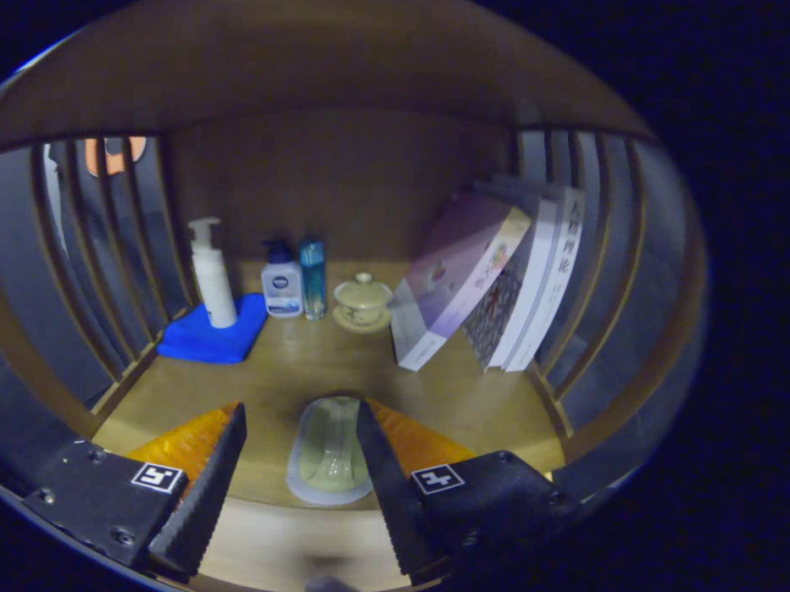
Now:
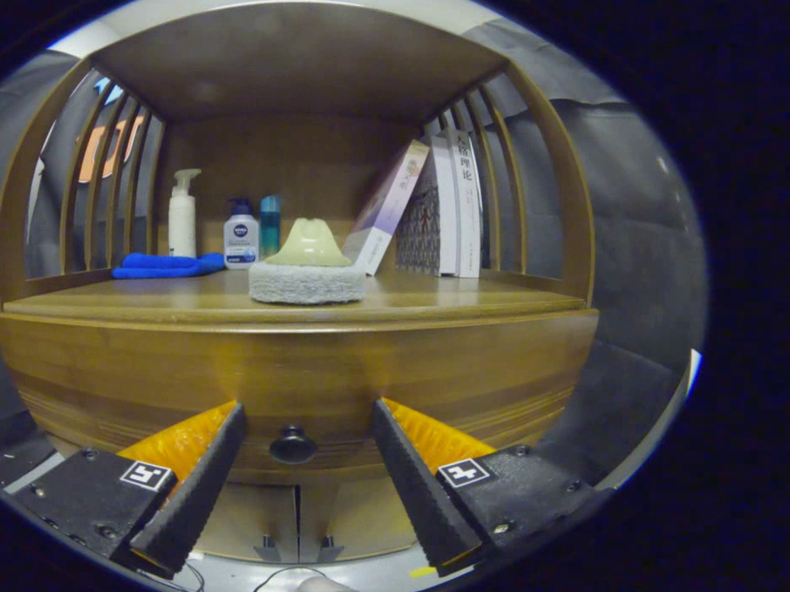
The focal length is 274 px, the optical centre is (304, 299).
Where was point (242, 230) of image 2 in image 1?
[282, 282]
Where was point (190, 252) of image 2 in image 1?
[229, 315]
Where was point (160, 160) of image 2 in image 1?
[168, 188]
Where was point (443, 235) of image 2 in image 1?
[506, 335]
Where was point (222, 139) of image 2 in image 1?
[239, 152]
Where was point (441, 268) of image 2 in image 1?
[491, 361]
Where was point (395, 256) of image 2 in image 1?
hidden
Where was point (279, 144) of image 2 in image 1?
[318, 157]
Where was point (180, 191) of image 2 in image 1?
[201, 248]
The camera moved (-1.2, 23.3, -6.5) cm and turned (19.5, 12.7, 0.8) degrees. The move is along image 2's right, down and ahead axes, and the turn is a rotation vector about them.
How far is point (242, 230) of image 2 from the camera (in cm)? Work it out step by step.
Match in image 1: (282, 282)
Lens distortion: too large to triangulate
Estimated depth ≈ 42.8 cm
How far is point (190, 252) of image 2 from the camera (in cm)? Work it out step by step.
Match in image 1: (229, 315)
Lens distortion: too large to triangulate
Estimated depth ≈ 39.3 cm
